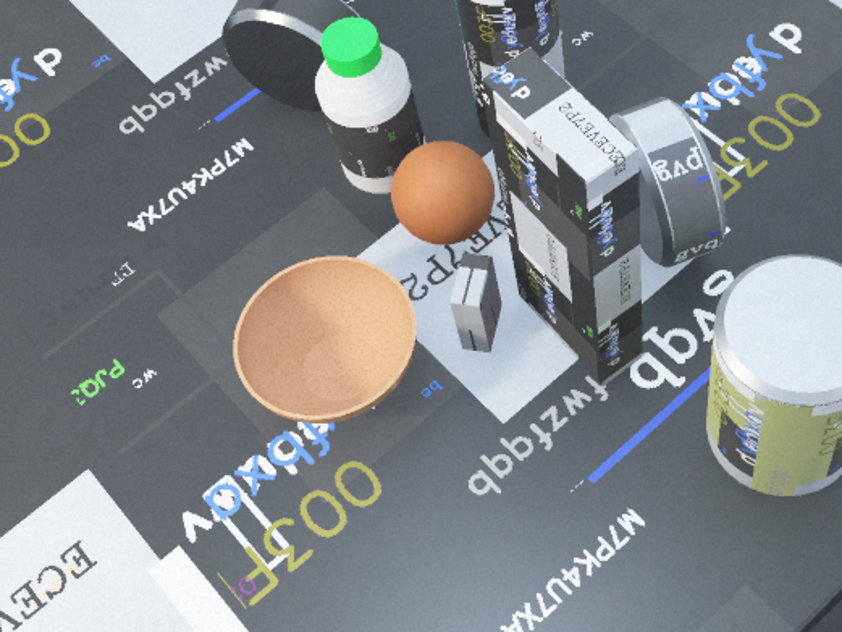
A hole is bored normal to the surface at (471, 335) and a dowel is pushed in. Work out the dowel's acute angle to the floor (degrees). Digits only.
0

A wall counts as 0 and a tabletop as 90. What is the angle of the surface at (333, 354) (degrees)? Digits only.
90

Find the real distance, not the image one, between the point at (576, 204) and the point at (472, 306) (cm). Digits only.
12.3

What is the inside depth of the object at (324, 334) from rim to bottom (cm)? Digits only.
3.6

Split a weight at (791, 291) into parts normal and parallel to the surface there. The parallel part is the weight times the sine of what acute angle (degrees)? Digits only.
0

